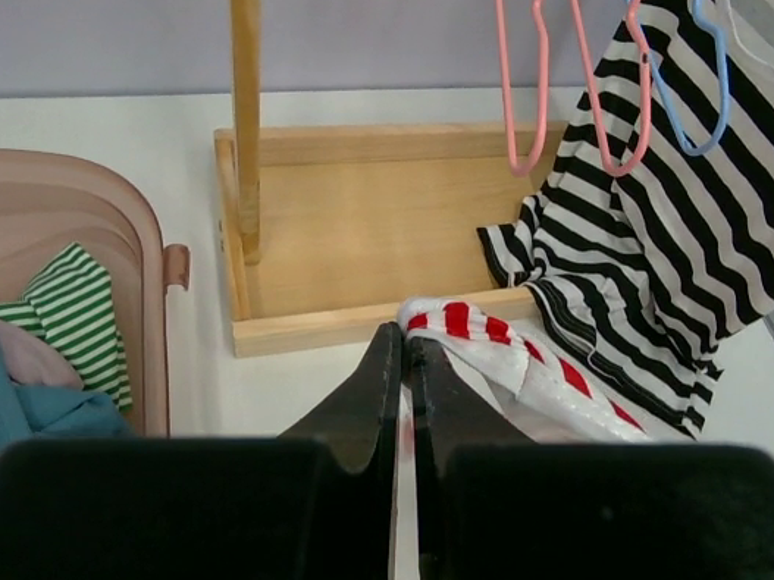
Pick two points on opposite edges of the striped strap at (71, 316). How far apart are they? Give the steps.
Actual size ≈ 7.7 cm
Edge pixels: (53, 346), (103, 267)
Apparent size = √((103 − 53)² + (346 − 267)²) = 93 px
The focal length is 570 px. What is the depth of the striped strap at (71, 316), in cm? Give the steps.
Distance from the camera = focal length × actual size / apparent size = 570 × 7.7 / 93 = 47.2 cm
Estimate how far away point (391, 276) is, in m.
0.607
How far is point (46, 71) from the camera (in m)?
0.598
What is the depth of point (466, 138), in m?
0.690
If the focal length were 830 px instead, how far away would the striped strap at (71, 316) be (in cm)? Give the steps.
Distance from the camera = focal length × actual size / apparent size = 830 × 7.7 / 93 = 68.7 cm
